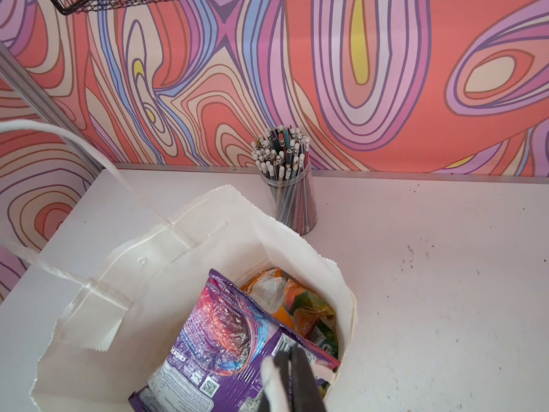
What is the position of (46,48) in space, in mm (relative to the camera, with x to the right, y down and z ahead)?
(-474, -308, 581)

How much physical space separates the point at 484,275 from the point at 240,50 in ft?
1.766

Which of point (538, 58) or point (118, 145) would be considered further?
point (118, 145)

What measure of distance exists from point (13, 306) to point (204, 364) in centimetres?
60.7

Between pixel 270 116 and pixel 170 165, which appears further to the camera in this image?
pixel 170 165

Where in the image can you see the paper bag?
(95, 377)

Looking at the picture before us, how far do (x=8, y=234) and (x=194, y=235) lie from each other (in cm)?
66.9

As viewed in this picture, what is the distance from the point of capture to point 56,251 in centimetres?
63.3

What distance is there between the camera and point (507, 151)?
0.477 m

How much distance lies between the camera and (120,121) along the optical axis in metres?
0.690

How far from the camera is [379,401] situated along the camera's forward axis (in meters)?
0.340

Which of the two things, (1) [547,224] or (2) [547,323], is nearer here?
(2) [547,323]

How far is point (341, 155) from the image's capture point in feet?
1.912

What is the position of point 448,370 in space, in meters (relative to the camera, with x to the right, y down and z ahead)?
(0.235, 0.208, 0.342)

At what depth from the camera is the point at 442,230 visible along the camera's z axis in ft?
1.496

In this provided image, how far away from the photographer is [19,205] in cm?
65.5

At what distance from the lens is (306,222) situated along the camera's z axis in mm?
494

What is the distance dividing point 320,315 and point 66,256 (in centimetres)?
60.8
